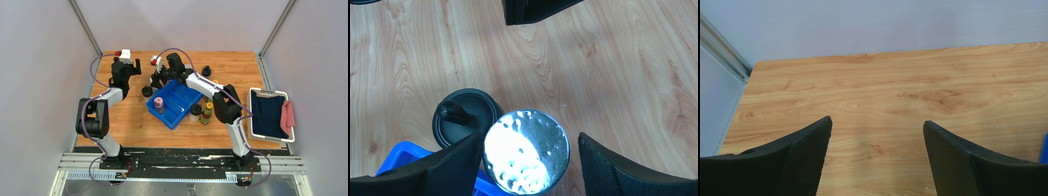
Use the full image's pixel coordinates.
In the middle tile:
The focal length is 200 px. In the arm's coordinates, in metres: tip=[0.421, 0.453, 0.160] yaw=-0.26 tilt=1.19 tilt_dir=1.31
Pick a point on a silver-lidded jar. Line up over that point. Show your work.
Silver-lidded jar: at (526, 151)
Going straight down, the gripper lands at: (528, 136)
Offset right in the image ≈ -0.001 m
Offset up in the image ≈ -0.014 m
Image right, in the arm's axes = (cos(yaw), sin(yaw)) = (cos(-0.26), sin(-0.26)) = (0.966, -0.257)
Image up, in the arm's axes = (-sin(yaw), cos(yaw)) = (0.257, 0.966)
Move = offset right * image right + offset up * image up = -0.001 * (0.966, -0.257) + (-0.014) * (0.257, 0.966) = (-0.005, -0.013) m
Goal = tip + move = (0.421, 0.453) + (-0.005, -0.013) = (0.416, 0.440) m
Length of the move = sqrt((-0.005)^2 + (-0.013)^2) = 0.014 m
Lined up to begin with (within 0.02 m)? 0.014 < 0.02, so yes
